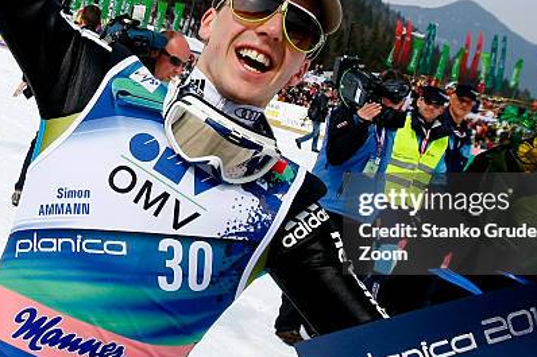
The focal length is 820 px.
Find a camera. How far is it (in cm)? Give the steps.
Location: (370, 90)
Endpoints: (335, 66), (405, 116)
Size in pixels = √((405 - 335)² + (116 - 66)²) = 86 px
Real size ≈ 38.6 cm
Distance from the camera = focal length · real size / size in pixels = 820 · 38.6 / 86 = 368.0 cm
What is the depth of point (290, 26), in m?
1.373
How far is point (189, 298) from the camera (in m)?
1.283
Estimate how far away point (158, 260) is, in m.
1.266
